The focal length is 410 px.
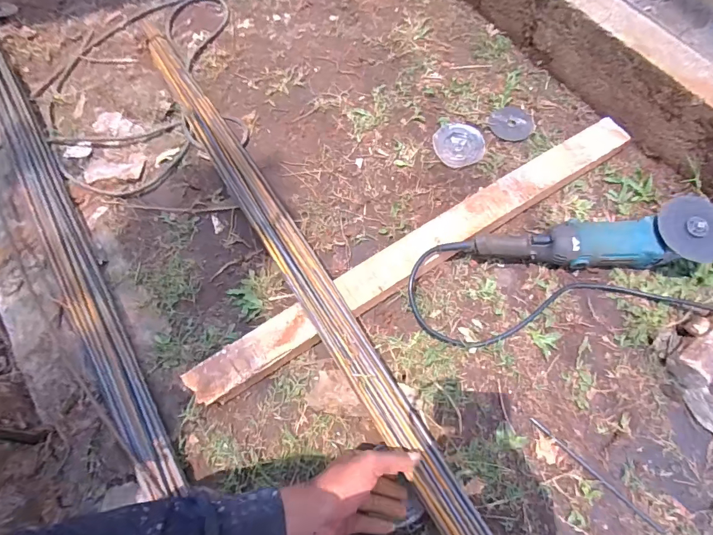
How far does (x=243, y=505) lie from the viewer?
0.348 metres

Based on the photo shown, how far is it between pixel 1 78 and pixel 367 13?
0.695 meters

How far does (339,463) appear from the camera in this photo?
1.310 ft

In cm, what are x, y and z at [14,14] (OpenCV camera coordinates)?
(-70.1, -52.3, 92.8)

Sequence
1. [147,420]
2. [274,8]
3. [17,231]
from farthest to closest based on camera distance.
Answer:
[274,8] > [17,231] > [147,420]

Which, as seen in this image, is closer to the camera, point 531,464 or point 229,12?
point 531,464

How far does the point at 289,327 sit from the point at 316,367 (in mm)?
69

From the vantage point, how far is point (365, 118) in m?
0.741

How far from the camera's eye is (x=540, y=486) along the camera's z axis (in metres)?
0.492

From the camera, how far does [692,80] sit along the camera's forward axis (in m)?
0.550

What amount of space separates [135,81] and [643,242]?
0.931 meters

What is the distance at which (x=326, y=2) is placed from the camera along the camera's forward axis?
868mm

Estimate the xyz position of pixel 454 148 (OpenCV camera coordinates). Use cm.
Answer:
(17.2, -20.6, 69.9)

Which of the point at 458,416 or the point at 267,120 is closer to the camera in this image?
the point at 458,416

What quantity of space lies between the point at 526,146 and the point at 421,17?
14.50 inches

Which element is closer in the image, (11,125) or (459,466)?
(459,466)

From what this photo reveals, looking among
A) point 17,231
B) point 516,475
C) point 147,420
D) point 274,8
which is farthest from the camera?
point 274,8

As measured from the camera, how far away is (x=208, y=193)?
28.30 inches

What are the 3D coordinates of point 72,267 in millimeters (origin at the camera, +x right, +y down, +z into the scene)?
(-419, 1, 659)

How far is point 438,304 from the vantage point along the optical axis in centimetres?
59.6

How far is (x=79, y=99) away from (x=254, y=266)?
20.04 inches

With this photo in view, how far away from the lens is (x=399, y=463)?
1.364 feet

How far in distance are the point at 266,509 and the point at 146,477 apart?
25.3 cm
